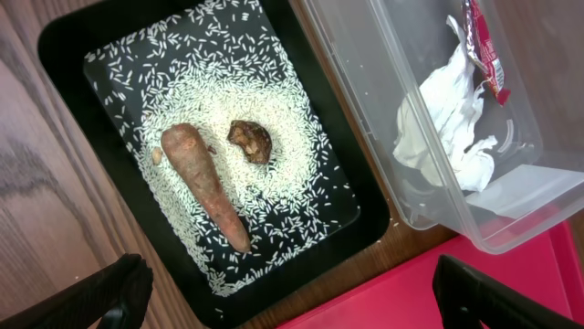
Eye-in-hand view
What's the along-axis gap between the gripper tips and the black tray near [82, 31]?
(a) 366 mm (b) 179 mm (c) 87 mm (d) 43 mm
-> b
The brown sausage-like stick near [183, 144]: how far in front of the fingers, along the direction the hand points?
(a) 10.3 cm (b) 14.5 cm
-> b
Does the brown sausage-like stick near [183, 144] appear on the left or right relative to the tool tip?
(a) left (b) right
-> a
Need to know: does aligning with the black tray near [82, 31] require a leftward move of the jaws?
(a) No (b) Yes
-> b
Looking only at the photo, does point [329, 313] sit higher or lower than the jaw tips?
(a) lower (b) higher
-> a
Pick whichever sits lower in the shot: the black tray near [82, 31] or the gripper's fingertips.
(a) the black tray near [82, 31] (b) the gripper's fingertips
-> b
